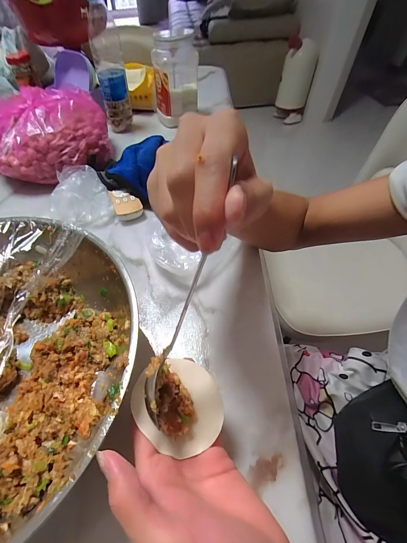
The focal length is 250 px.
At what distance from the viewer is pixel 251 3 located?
2.241 meters

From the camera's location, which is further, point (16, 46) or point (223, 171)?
point (16, 46)

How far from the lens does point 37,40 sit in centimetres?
65.3

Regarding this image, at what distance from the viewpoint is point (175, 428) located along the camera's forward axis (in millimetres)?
177

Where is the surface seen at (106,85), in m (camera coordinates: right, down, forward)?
(-0.213, -0.385, 0.576)

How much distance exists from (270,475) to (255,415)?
0.160 feet

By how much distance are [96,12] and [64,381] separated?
765mm

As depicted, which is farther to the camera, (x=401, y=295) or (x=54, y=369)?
(x=401, y=295)

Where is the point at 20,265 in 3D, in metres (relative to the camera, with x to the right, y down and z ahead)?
(-0.245, -0.005, 0.312)

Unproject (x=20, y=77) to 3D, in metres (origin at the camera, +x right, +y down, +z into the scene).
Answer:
(-0.506, -0.519, 0.713)

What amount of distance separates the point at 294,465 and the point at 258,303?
0.579ft

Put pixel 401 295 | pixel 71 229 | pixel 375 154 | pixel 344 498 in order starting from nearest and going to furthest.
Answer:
pixel 71 229, pixel 344 498, pixel 401 295, pixel 375 154

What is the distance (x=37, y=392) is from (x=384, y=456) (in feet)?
1.444

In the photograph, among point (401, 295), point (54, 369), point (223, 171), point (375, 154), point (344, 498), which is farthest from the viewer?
point (375, 154)

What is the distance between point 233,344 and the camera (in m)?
0.296

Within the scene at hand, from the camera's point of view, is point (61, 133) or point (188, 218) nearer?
point (188, 218)

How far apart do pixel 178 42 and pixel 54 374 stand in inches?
26.43

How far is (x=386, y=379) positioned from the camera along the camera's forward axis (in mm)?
433

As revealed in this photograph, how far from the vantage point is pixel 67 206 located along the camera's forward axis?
1.356ft

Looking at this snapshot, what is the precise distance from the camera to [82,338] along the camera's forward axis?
0.262 meters

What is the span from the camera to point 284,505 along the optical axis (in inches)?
7.54

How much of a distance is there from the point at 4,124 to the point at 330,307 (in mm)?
822

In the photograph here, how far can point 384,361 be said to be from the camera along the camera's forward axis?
0.436 meters
